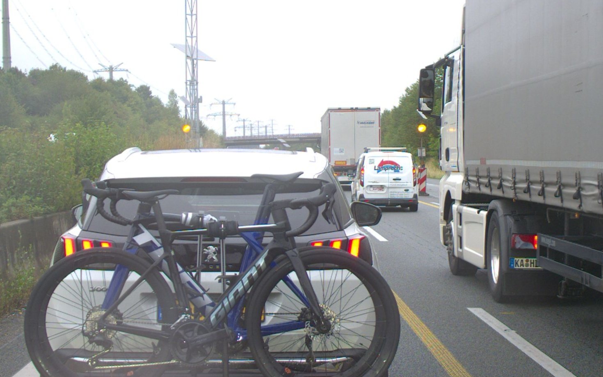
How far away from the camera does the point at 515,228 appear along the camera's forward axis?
557 inches

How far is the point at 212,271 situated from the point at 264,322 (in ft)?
1.14

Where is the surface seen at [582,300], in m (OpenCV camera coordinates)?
(2.54, 1.00, 12.74)

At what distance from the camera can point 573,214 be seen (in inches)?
489

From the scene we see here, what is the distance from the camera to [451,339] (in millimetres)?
11950

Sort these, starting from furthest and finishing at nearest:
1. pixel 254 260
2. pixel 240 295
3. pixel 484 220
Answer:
pixel 484 220 > pixel 254 260 > pixel 240 295

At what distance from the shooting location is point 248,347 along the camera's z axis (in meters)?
6.29

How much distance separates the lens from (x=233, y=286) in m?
6.45

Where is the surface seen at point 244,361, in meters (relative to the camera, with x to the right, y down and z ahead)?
(-0.26, 0.78, 6.38)

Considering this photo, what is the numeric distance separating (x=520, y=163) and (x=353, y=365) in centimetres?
770

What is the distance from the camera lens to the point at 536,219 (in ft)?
46.3

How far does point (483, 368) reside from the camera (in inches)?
407

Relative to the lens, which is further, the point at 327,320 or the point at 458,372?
the point at 458,372

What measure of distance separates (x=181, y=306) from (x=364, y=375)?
0.98m

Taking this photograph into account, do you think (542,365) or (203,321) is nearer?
(203,321)

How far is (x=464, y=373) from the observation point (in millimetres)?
10113

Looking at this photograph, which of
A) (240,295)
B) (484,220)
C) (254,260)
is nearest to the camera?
(240,295)

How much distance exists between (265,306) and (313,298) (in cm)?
60

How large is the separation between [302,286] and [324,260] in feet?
0.82

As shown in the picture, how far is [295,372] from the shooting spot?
622 cm

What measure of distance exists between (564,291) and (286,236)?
823 cm

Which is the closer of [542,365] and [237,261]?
[237,261]

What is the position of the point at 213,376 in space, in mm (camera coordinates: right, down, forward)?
(-404, 860, 6467)
